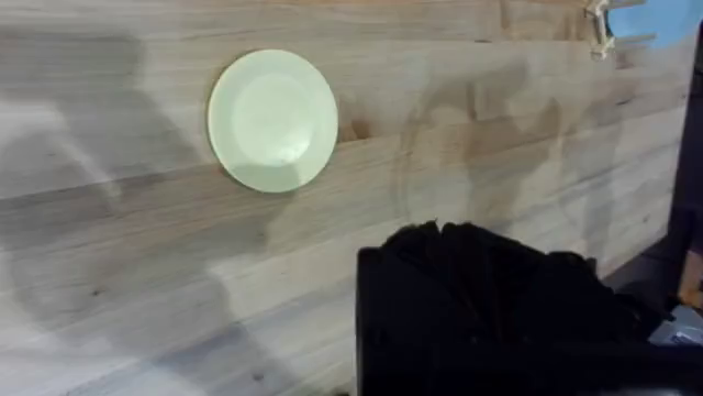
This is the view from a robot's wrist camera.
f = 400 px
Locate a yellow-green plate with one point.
(274, 120)
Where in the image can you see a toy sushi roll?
There isn't a toy sushi roll in this view.
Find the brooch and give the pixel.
I can't answer that: there isn't a brooch in the photo.
